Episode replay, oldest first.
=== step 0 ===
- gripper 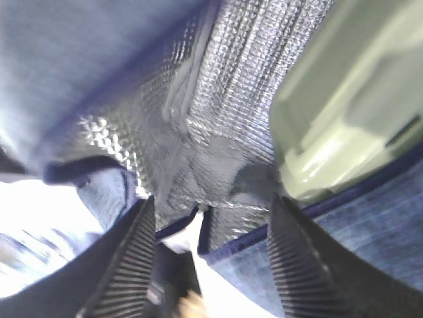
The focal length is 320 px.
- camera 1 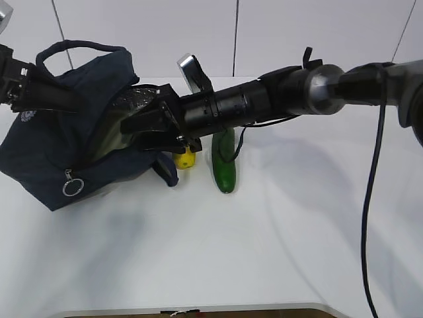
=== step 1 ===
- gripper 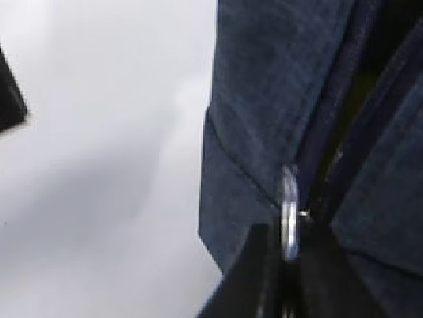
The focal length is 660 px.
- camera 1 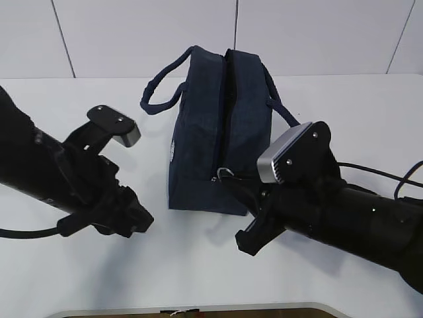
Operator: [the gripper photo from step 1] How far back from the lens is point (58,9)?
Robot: 16.0 inches.
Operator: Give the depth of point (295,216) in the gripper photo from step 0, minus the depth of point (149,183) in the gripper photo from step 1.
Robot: -8.1 inches.
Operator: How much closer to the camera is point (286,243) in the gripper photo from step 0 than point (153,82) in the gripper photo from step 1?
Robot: 10.1 inches.
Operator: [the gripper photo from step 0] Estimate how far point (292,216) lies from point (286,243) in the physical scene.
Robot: 0.3 inches.
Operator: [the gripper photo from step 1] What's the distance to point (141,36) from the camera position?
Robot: 15.1 inches.
